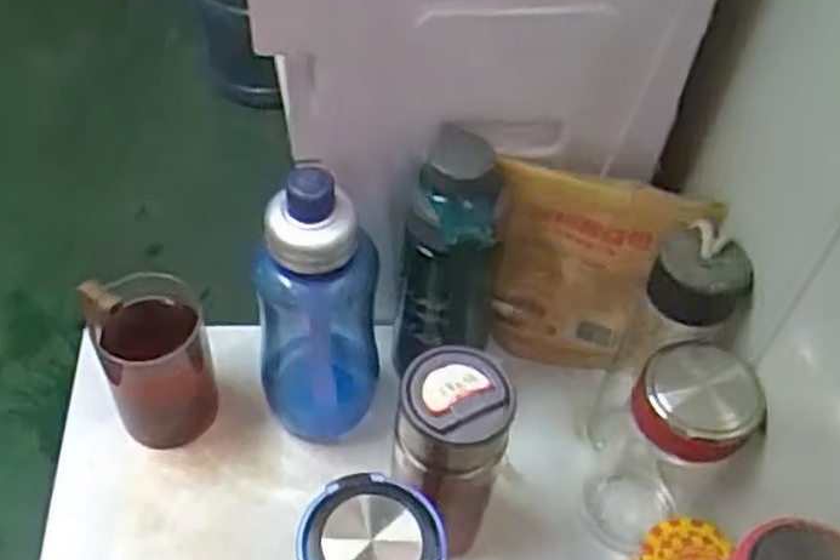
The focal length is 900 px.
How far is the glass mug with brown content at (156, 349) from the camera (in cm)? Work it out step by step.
Opposite edges: (133, 273), (177, 448)
Actual size ≈ 13.4 cm
Apparent size = √((177 - 133)² + (448 - 273)²) = 180 px
Distance from the camera = focal length · actual size / apparent size = 900 · 13.4 / 180 = 67.0 cm
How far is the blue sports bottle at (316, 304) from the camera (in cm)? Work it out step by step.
Opposite edges: (316, 163), (316, 443)
Actual size ≈ 19.2 cm
Apparent size = 443 - 163 = 280 px
Distance from the camera = focal length · actual size / apparent size = 900 · 19.2 / 280 = 61.7 cm
